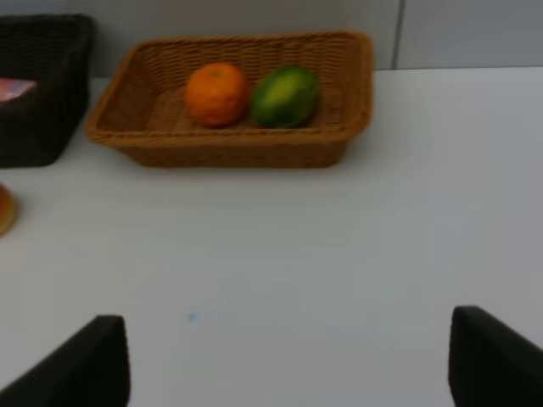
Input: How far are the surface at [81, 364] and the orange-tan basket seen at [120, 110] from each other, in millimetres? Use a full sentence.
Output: The vector from the surface at [81, 364] to the orange-tan basket seen at [120, 110] has a length of 511 millimetres.
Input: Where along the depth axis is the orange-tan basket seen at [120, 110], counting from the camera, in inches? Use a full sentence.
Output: Along the camera's viewing axis, the orange-tan basket seen at [120, 110] is 22.4 inches out.
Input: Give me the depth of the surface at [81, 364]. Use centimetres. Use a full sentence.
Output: Along the camera's viewing axis, the surface at [81, 364] is 9.5 centimetres out.
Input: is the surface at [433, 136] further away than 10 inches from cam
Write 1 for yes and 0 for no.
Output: 1
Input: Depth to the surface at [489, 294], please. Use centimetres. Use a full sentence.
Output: From where the picture was taken, the surface at [489, 294] is about 42.0 centimetres away.
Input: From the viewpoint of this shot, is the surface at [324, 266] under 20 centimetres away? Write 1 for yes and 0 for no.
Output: 0
